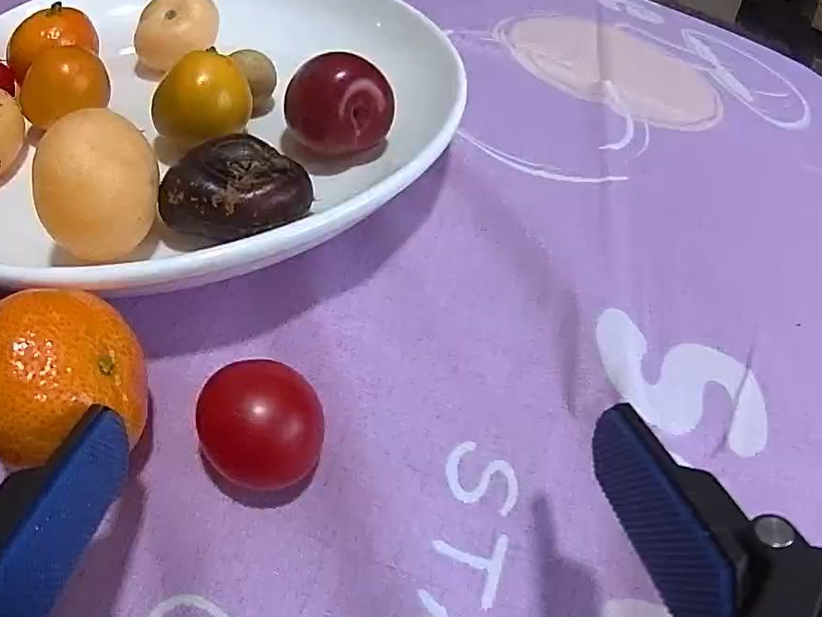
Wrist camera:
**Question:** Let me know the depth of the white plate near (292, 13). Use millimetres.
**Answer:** Roughly 298 millimetres.

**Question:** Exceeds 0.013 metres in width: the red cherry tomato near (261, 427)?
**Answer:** yes

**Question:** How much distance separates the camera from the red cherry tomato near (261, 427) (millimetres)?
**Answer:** The depth is 123 millimetres.

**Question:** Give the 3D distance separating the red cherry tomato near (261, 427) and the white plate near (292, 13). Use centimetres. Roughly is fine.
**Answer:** About 24 centimetres.

